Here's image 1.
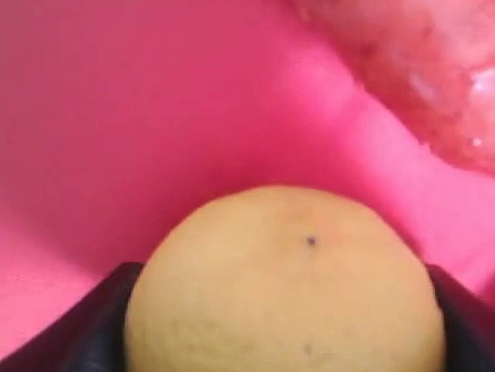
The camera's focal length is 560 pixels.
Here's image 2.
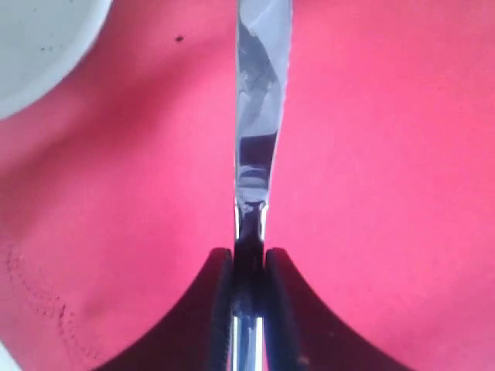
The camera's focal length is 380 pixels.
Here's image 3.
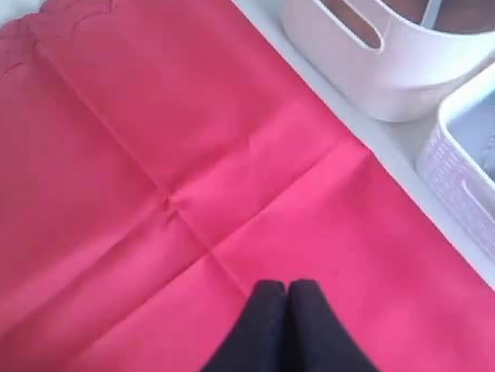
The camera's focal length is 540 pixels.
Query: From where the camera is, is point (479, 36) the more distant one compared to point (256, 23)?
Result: nope
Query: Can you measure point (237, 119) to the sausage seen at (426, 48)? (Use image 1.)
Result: about 0.045 m
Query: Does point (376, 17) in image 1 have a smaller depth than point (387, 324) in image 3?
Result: yep
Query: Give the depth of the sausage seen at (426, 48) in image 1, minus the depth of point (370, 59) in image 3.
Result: -0.264 m
